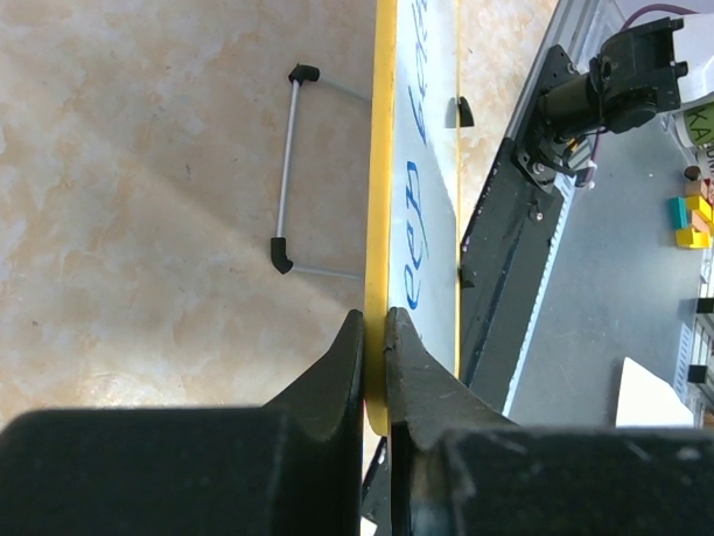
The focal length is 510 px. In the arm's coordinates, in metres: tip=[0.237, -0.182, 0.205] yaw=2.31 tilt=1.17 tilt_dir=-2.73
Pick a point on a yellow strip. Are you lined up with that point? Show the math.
Yellow strip: at (385, 48)
Spot straight below the gripper: (182, 336)
Gap right in the picture ≈ -0.004 m
Gap up in the picture ≈ 0.083 m
Picture right, in the arm's axes = (cos(yaw), sin(yaw)) = (cos(2.31), sin(2.31)) = (-0.674, 0.739)
Picture up, in the arm's axes = (-sin(yaw), cos(yaw)) = (-0.739, -0.674)
Move = gap right × picture right + gap up × picture up = -0.004 × (-0.674, 0.739) + 0.083 × (-0.739, -0.674) = (-0.059, -0.059) m
Target = tip + move = (0.237, -0.182) + (-0.059, -0.059) = (0.178, -0.241) m
Length of the move = √((-0.059)² + (-0.059)²) = 0.083 m
Lined up (within 0.02 m)? 0.083 ≥ 0.02, so no
